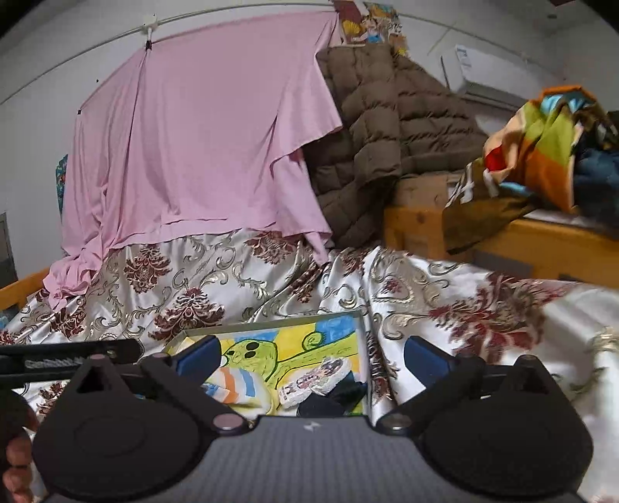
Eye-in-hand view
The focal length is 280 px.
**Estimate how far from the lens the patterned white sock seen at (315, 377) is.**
~328 mm

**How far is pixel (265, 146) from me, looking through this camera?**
~1038 mm

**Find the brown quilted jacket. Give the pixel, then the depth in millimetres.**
(391, 128), 605 mm

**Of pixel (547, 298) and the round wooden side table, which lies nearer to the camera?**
I can't see the round wooden side table here.

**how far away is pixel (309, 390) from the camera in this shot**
~308 mm

